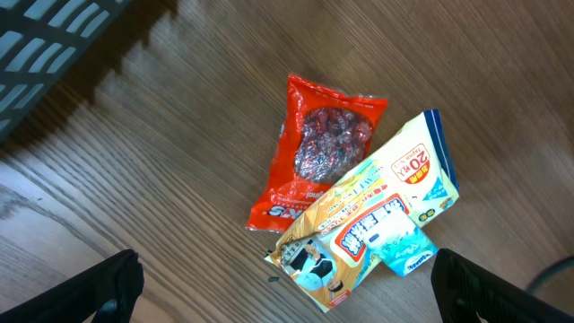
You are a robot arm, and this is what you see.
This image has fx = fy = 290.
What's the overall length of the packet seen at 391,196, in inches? 8.0 in.
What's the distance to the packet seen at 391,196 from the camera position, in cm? 28.8 cm.
